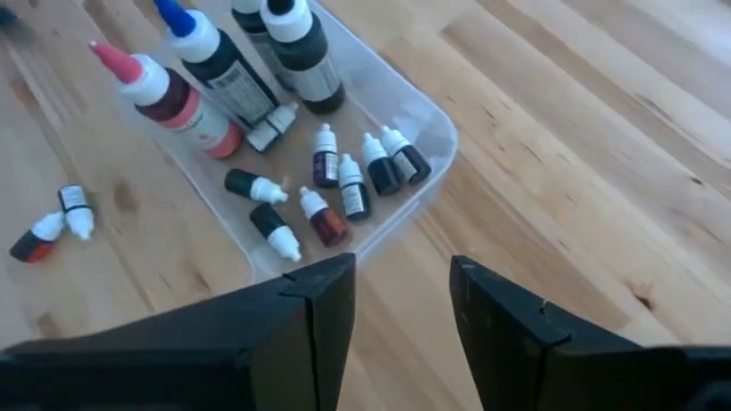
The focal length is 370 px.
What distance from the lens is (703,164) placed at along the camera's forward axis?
24.6 centimetres

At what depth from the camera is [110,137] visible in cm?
33.0

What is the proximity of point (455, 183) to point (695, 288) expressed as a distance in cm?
16.2

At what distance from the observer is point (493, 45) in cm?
29.1

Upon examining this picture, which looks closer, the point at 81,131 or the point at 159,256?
the point at 159,256

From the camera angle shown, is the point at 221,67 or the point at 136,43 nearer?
the point at 221,67

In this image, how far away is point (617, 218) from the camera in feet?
0.809

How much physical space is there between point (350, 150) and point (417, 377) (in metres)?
0.169

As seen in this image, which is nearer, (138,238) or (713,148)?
(713,148)

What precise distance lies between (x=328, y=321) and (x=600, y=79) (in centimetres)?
29.1

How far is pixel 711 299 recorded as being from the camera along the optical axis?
22.7 cm

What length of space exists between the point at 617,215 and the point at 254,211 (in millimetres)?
252

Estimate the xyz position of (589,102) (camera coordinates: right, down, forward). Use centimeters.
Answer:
(15.9, -7.6, 26.8)

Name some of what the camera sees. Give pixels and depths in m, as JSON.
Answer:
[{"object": "tub", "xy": [440, 130], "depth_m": 0.281}]

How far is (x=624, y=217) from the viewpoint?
24.6 cm

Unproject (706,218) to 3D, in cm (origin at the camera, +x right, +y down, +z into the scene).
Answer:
(21.7, 0.8, 23.8)

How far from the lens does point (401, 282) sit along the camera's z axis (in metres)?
0.258

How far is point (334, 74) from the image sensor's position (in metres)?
0.269
